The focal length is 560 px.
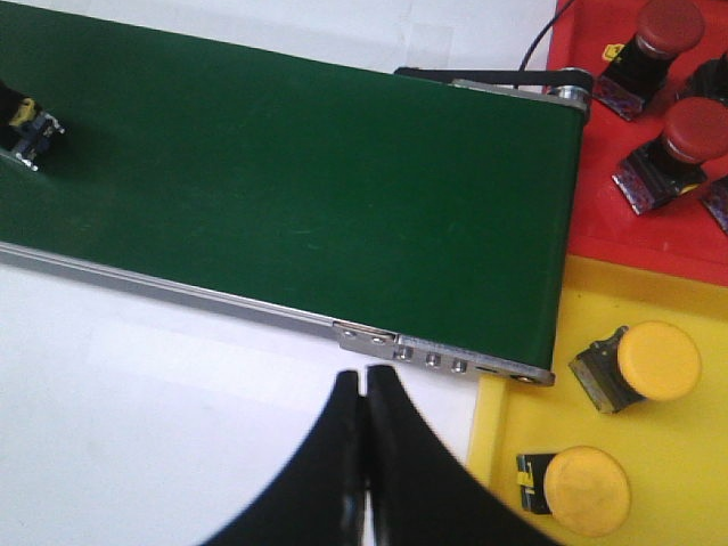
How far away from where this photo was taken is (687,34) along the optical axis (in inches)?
12.62

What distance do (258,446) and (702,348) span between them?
274 millimetres

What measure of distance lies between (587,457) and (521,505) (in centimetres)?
7.8

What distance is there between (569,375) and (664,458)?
0.067m

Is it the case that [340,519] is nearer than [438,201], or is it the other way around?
[340,519]

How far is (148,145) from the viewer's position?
319mm

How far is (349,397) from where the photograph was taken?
0.099 metres

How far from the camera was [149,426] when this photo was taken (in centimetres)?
34.3

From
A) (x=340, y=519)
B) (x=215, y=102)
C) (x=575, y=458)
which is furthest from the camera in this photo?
(x=215, y=102)

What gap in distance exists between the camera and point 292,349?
35.5 centimetres

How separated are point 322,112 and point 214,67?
0.072 metres

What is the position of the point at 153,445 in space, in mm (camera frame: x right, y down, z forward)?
(-126, 103, 340)

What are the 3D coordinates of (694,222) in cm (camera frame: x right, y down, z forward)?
(21.3, -3.2, 36.6)

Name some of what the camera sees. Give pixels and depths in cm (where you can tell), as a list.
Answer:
- yellow tray (684, 296): 33.9 cm
- red tray (585, 173)

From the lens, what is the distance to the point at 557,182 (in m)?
0.305

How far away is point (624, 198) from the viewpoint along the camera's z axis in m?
0.373

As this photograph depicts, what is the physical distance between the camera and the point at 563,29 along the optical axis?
38.3 centimetres

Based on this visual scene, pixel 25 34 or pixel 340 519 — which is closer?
pixel 340 519
